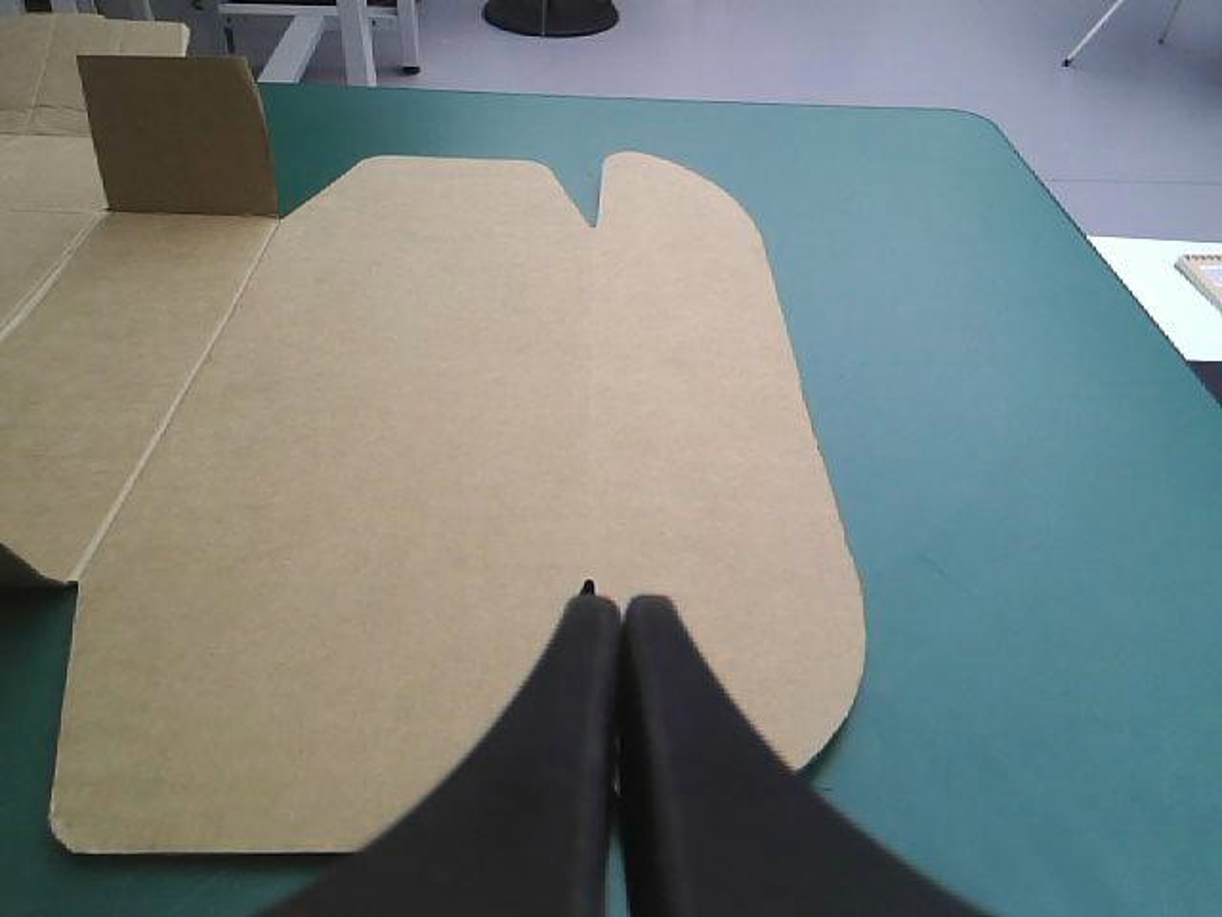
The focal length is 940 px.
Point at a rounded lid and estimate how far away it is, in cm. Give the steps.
Location: (457, 438)
Endpoints: (96, 553), (810, 420)
Size in pixels = sqrt((810 - 96)^2 + (553 - 420)^2) = 726 px
Real size ≈ 29.0 cm
Distance = focal length * real size / size in pixels = 940 * 29.0 / 726 = 37.5 cm
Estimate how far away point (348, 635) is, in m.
0.320
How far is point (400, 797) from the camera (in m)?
0.278
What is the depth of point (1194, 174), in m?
2.337
